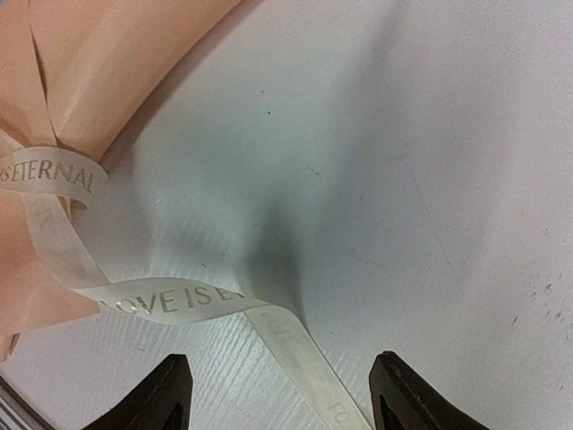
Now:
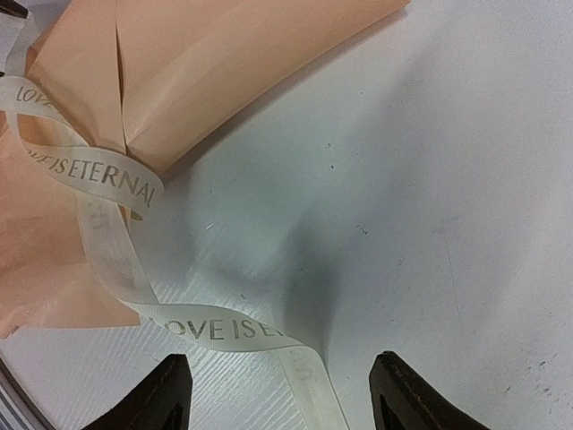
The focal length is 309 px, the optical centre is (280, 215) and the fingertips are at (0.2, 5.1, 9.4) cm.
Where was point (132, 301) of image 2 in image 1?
[83, 287]
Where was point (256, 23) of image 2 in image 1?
out of view
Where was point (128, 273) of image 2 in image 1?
[77, 261]
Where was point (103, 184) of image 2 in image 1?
[40, 179]
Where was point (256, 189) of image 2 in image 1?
[197, 153]
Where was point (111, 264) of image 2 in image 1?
[60, 256]
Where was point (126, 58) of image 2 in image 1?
[44, 57]
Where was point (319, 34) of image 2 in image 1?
out of view
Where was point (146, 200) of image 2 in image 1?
[85, 186]
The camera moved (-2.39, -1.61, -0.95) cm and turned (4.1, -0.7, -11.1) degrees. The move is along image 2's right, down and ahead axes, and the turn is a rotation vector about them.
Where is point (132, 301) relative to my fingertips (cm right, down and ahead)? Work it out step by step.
Match in image 1: (83, 287)
Lens distortion: too large to triangulate
Depth by eye ≈ 12.3 cm
Right of the camera ≈ -6.5 cm
Down from the camera ≈ 3.8 cm
From the fingertips = (right, down, depth) - fingertips = (-6.5, 3.8, 12.3) - (0.2, 5.1, 9.4) = (-6.7, -1.3, 2.9) cm
Is that point where the fingertips would close? no
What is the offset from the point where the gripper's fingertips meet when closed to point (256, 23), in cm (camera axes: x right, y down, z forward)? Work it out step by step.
Match in image 1: out of view, so can't triangulate
Depth by eye ≈ 12.4 cm
Right of the camera ≈ -1.1 cm
Down from the camera ≈ -8.9 cm
From the fingertips = (right, down, depth) - fingertips = (-1.1, -8.9, 12.4) - (0.2, 5.1, 9.4) = (-1.3, -14.0, 3.0) cm
Is that point where the fingertips would close? no
